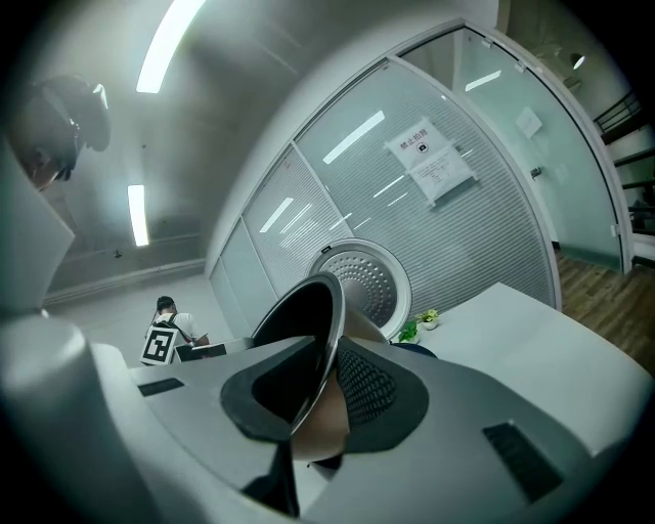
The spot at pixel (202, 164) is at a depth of 179 cm.
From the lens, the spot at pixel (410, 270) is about 91 cm away.
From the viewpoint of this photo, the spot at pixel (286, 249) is 146 cm away.
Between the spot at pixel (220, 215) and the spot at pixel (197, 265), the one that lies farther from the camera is the spot at pixel (197, 265).
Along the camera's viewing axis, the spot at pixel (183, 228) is 253 cm out.
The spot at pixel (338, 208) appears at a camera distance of 110 cm.
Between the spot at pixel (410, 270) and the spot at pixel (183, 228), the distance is 395 cm.
